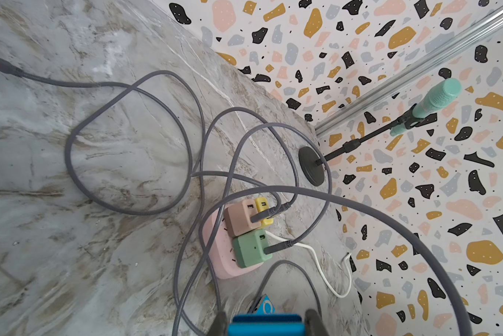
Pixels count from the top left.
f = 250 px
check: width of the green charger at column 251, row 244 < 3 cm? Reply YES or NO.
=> NO
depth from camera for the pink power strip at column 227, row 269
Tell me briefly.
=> About 33.3 cm from the camera.
